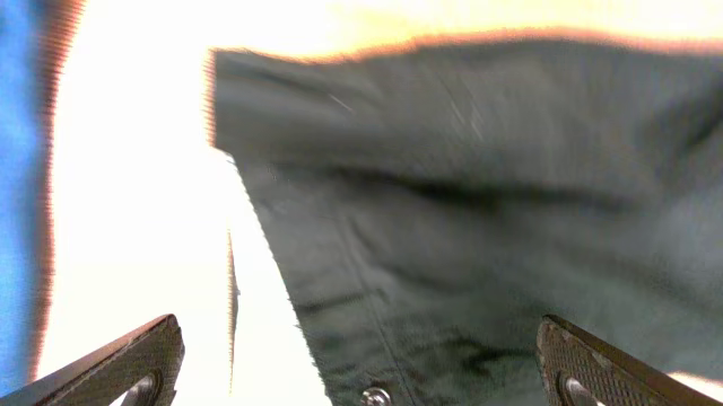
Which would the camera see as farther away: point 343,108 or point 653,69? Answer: Point 653,69.
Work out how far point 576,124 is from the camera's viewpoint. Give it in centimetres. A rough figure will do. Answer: Around 24 centimetres.
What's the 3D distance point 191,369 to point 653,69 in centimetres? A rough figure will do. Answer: Around 35 centimetres.
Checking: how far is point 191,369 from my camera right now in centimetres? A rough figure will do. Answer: Around 19 centimetres.
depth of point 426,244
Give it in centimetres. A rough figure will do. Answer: Around 22 centimetres.
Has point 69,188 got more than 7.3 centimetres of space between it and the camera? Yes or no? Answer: Yes.
